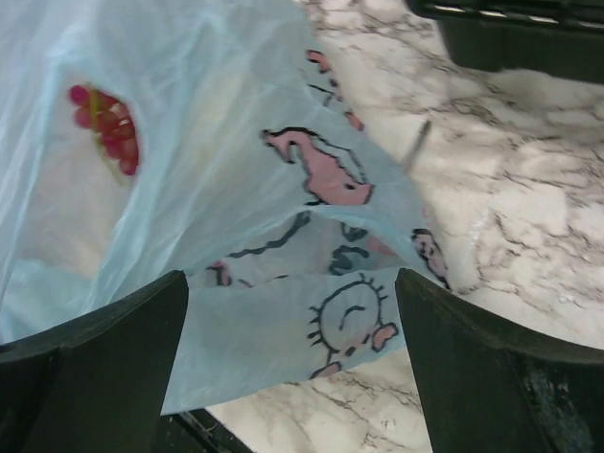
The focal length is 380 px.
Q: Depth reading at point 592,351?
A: roughly 0.069 m
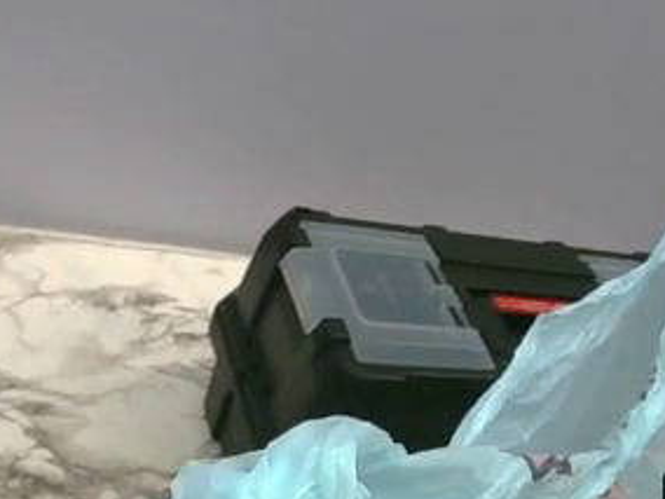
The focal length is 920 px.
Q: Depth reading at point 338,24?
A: roughly 0.840 m
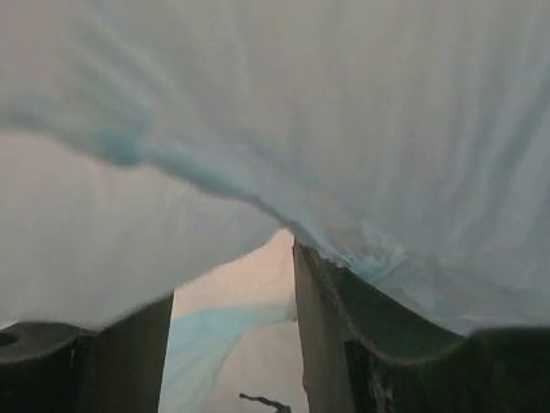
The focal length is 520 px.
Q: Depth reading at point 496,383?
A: roughly 0.033 m
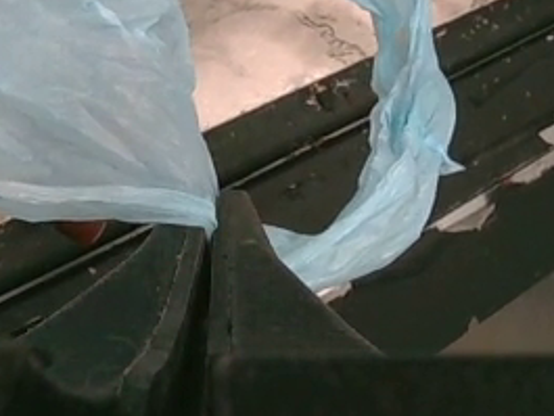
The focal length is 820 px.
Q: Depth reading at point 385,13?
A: roughly 0.218 m
